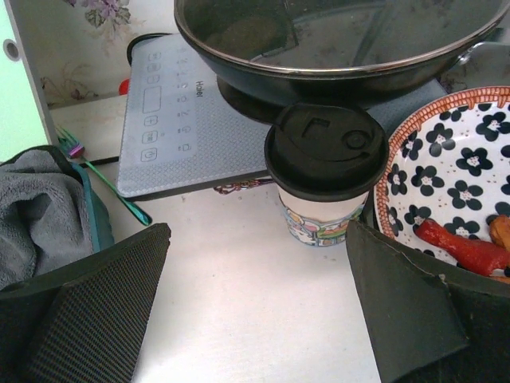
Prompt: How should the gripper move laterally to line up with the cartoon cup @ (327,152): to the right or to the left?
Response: Right.

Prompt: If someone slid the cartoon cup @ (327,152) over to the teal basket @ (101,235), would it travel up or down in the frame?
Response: Down.

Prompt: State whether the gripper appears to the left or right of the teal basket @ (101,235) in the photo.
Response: Right.

